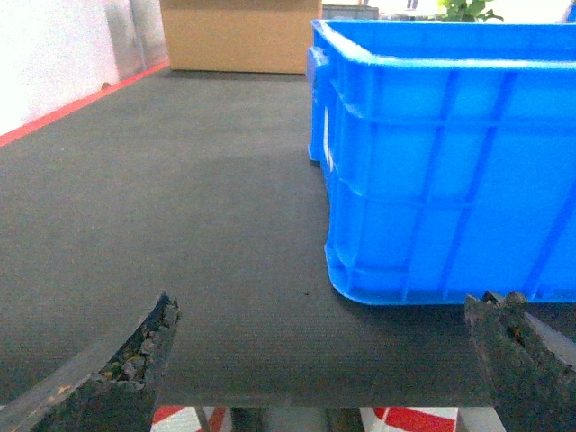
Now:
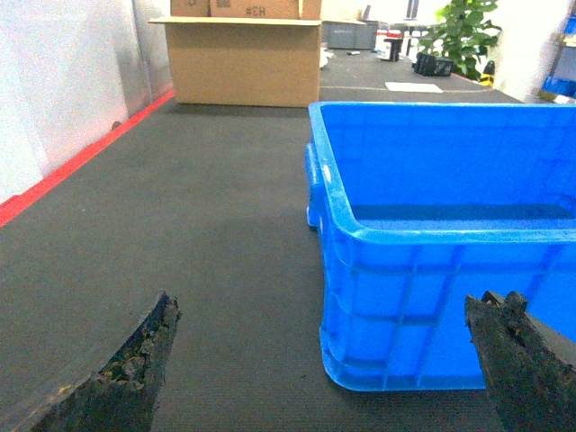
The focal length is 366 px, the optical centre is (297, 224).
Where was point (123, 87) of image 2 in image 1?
[114, 48]
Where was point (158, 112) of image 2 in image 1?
[151, 76]
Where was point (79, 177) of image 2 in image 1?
[61, 124]
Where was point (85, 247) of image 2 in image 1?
[60, 180]
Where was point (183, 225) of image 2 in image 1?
[172, 162]
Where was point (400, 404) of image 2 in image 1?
[423, 319]
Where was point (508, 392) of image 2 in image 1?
on the gripper
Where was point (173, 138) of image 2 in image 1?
[165, 95]
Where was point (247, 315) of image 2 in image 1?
[241, 237]
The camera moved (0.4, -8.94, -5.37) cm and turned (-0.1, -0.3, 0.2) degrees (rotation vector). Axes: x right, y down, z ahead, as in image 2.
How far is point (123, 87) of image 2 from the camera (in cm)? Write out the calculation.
Same point in image 1: (114, 48)
Lens distortion: small
With the camera's turn undone = (114, 48) rotated by (0.1, 0.3, -0.2) degrees = (116, 48)
Parallax in y = 48 − 87 = -39 px
Pixels from centre = 48 − 224 = -176 px
Depth = (focal length × move down − pixels from centre × move ahead) ÷ parallax = (366 × (-8.94) − (-176) × (-5.37)) ÷ (-39) = (-3272.04 − 945.12) ÷ (-39) = -4217.16 ÷ (-39) = 108.1 cm
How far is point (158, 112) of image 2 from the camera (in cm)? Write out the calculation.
Same point in image 1: (151, 76)
Lens distortion: small
With the camera's turn undone = (151, 76) rotated by (0.1, 0.3, -0.2) degrees = (153, 76)
Parallax in y = 76 − 112 = -36 px
Pixels from centre = 76 − 224 = -148 px
Depth = (focal length × move down − pixels from centre × move ahead) ÷ parallax = (366 × (-8.94) − (-148) × (-5.37)) ÷ (-36) = (-3272.04 − 794.76) ÷ (-36) = -4066.8 ÷ (-36) = 113.0 cm
